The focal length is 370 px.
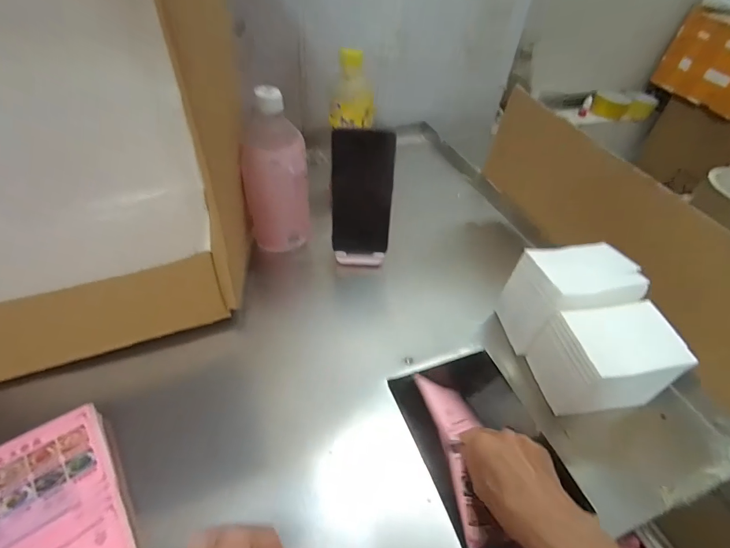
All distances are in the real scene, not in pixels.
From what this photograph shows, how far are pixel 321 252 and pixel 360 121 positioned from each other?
0.20 metres

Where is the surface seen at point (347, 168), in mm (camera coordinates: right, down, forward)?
(-21, -128, 445)

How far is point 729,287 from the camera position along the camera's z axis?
1.166ft

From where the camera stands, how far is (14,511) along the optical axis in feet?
0.90

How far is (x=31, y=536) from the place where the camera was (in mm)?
268

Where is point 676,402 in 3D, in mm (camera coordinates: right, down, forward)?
(342, 141, 402)

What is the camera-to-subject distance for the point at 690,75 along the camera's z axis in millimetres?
895

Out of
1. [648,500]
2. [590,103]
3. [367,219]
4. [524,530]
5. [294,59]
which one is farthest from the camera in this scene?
[590,103]

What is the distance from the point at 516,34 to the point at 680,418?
70.2 centimetres

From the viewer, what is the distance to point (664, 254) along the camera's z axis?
40.3cm

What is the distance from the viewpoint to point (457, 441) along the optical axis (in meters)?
0.36

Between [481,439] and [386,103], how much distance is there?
0.62 meters

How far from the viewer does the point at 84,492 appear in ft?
0.95

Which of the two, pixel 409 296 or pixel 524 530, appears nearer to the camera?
pixel 524 530

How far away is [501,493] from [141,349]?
39.6 cm

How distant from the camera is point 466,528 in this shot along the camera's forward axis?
31.4 centimetres

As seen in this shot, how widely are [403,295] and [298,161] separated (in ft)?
1.11

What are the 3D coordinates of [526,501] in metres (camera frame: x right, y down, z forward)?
(0.126, 0.177, 0.285)

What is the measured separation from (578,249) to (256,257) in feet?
1.32

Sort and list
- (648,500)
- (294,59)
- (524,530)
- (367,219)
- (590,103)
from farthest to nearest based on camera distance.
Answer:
(590,103) → (294,59) → (367,219) → (648,500) → (524,530)

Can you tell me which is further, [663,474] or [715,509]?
[715,509]

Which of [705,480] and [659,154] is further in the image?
[659,154]

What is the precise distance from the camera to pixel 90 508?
28.0 centimetres
